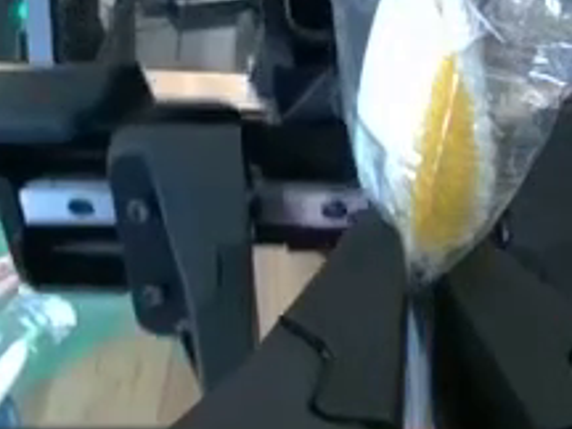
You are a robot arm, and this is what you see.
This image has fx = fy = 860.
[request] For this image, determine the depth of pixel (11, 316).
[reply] 14.7 inches
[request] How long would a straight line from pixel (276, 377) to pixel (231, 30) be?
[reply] 105.0 inches
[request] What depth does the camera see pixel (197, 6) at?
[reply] 101.7 inches
